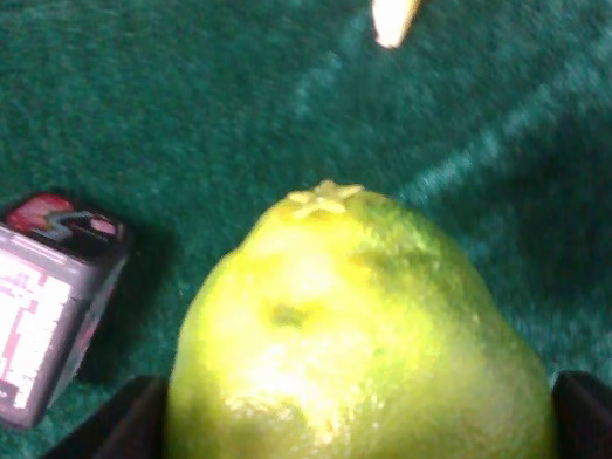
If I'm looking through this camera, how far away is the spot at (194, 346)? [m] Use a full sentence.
The estimated depth of the spot at (194, 346) from the camera is 0.101 meters.
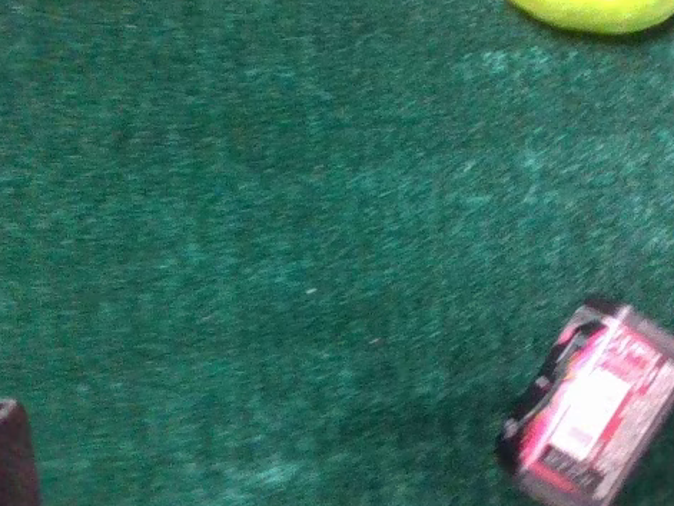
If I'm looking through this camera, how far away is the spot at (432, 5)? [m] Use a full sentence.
The estimated depth of the spot at (432, 5) from the camera is 0.350 meters.
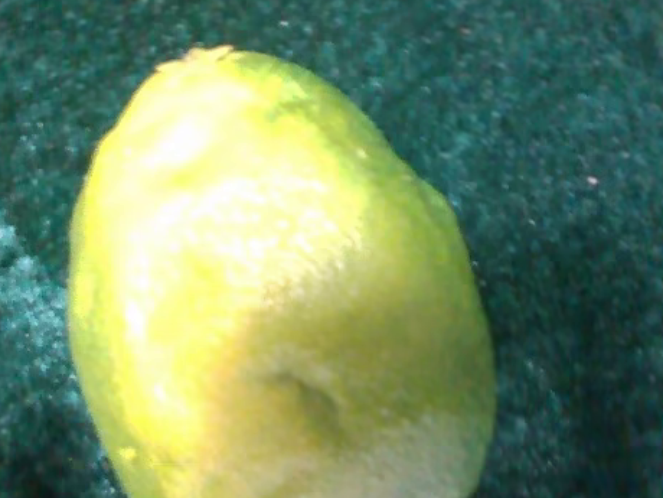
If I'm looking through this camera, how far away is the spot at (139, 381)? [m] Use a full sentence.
The estimated depth of the spot at (139, 381) from the camera is 0.113 meters.
